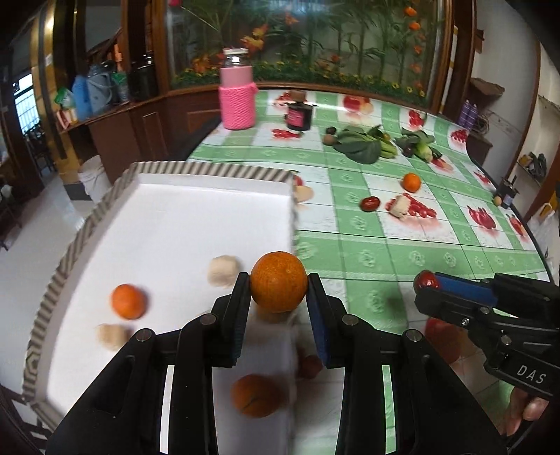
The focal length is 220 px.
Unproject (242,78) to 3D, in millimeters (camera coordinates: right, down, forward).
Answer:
(-73, -306, 358)

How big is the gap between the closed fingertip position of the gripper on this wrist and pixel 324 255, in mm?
96

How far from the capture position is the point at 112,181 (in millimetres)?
1272

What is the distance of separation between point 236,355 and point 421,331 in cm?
17.5

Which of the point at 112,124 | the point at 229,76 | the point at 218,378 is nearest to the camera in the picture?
the point at 218,378

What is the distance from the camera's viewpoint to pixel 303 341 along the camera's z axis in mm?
153

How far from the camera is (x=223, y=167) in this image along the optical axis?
0.251 meters

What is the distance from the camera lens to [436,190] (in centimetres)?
31.6

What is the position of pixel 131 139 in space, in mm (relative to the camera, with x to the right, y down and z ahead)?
(-926, -570, 1054)

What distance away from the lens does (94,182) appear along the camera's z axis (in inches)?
47.77

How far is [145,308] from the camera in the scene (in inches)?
6.00

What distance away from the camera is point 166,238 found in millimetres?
208

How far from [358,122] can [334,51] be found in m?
0.882

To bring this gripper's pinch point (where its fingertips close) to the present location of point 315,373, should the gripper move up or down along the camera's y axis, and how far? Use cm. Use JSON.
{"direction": "down", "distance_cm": 7.4}

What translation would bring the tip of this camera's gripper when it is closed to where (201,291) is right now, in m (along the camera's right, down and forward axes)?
(-0.066, 0.019, 0.042)

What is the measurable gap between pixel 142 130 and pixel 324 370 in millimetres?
1482

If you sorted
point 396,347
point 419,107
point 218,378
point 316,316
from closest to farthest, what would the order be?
1. point 396,347
2. point 316,316
3. point 218,378
4. point 419,107

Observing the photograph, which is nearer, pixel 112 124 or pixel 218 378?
pixel 218 378

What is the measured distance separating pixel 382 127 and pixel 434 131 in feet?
0.662

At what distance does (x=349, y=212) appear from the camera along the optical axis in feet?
0.855

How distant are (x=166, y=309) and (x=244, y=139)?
1.154 feet

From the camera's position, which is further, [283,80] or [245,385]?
[283,80]

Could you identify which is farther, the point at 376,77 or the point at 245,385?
the point at 376,77

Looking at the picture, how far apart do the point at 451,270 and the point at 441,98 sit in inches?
59.82

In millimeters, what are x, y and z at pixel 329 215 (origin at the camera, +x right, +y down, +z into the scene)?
(63, -16, 255)

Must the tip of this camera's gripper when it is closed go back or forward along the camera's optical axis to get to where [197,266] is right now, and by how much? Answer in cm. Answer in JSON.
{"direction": "forward", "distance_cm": 5.9}

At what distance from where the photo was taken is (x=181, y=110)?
3.636 ft
